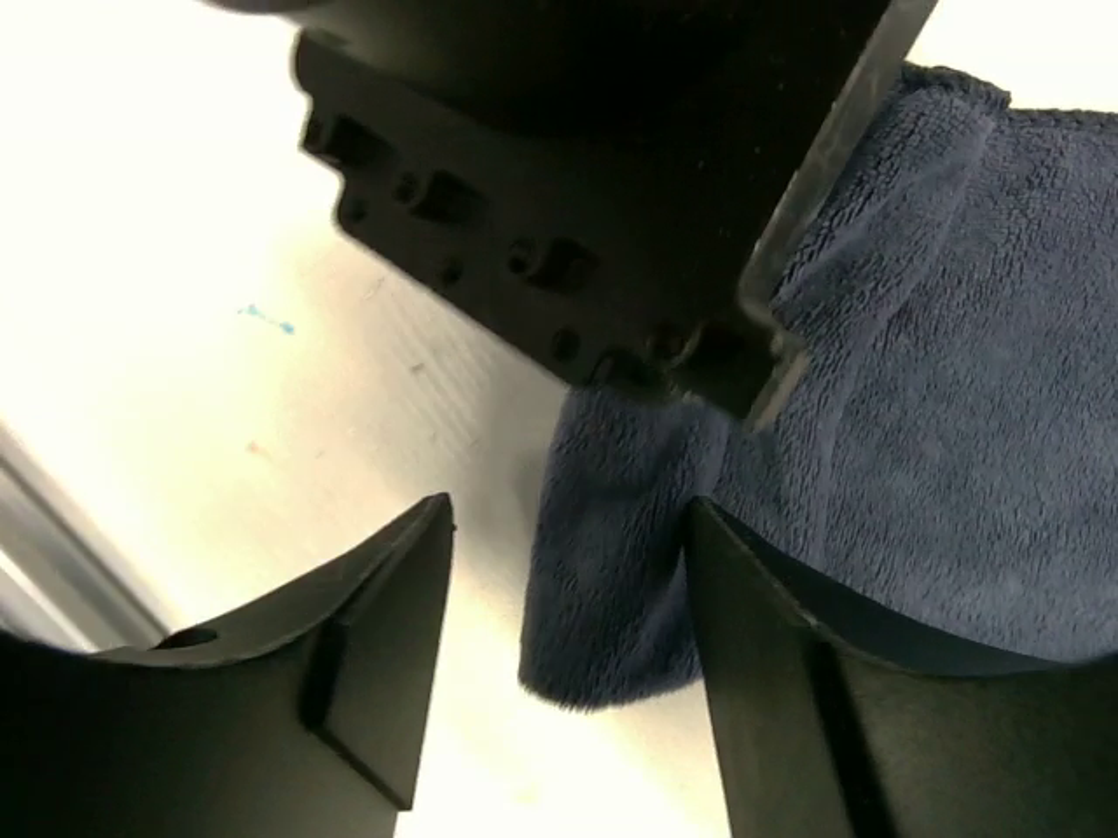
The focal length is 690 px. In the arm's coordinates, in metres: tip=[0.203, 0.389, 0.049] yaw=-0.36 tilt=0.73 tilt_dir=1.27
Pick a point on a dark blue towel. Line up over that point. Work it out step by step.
Dark blue towel: at (937, 467)
Spot straight below the gripper: (566, 512)
Offset right in the image: about 0.095 m
Offset up in the image: about 0.003 m
Image right, in the arm's axes = (cos(yaw), sin(yaw)) = (cos(-0.36), sin(-0.36)) = (0.936, -0.352)
Image up, in the arm's axes = (-sin(yaw), cos(yaw)) = (0.352, 0.936)
Move = offset right * image right + offset up * image up = 0.095 * (0.936, -0.352) + 0.003 * (0.352, 0.936) = (0.090, -0.031) m
Goal = tip + move = (0.203, 0.389) + (0.090, -0.031) = (0.293, 0.358) m
Distance to move = sqrt(0.090^2 + (-0.031)^2) = 0.095 m
Lined up already (within 0.02 m)? 0.095 >= 0.02, so no
